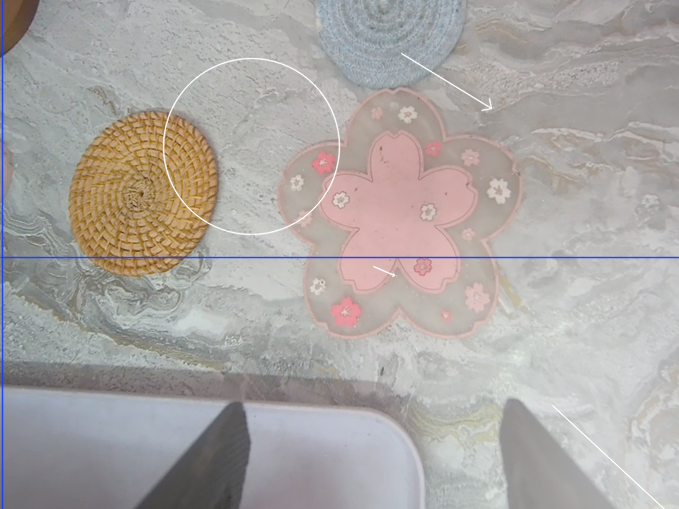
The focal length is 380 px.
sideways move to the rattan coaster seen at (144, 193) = left 155 mm
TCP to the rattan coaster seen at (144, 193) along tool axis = 173 mm
